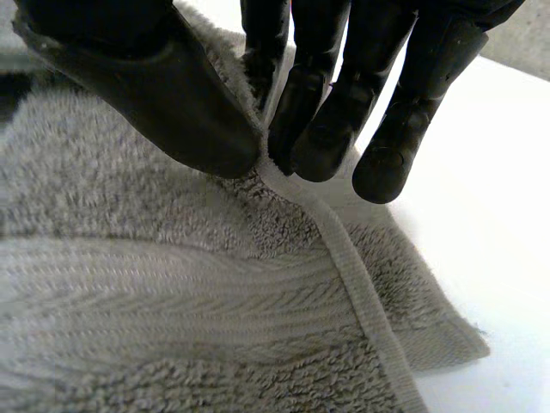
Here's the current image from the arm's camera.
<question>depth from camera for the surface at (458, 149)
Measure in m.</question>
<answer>0.300 meters from the camera.</answer>
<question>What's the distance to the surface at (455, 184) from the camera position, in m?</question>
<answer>About 0.273 meters from the camera.</answer>
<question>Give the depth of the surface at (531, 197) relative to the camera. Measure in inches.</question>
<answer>It's roughly 10.8 inches from the lens.</answer>
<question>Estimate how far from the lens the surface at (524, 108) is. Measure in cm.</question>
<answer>37.0 centimeters or so.</answer>
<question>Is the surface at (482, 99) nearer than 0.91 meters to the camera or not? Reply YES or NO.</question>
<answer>YES</answer>
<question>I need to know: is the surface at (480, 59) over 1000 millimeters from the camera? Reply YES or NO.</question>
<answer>NO</answer>
